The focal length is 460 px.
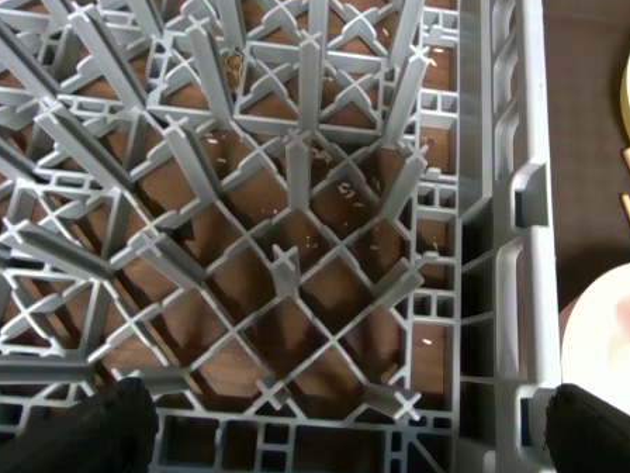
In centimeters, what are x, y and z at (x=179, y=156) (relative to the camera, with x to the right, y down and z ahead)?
(-6.4, -3.8, 22.5)

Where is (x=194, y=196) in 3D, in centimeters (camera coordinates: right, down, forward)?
(-7.3, -2.4, 28.7)

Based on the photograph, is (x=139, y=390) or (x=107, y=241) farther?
(x=107, y=241)

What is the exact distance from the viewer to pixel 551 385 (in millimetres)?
169

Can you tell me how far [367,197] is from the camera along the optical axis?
28.3 centimetres

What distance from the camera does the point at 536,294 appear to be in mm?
181

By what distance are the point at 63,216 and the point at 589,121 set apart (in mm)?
345

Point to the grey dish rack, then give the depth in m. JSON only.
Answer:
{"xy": [318, 230], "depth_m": 0.277}

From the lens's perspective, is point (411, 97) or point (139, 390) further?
point (411, 97)

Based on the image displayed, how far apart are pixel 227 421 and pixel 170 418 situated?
0.099ft

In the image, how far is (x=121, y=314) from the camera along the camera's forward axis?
0.266 metres

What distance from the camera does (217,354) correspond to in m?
0.261

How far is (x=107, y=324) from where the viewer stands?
0.869 feet

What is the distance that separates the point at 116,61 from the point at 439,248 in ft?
0.688

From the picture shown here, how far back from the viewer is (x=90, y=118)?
292mm

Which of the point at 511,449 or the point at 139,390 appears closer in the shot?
the point at 139,390

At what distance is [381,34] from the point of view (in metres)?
0.319

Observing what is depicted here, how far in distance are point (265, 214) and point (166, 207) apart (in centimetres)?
6.0
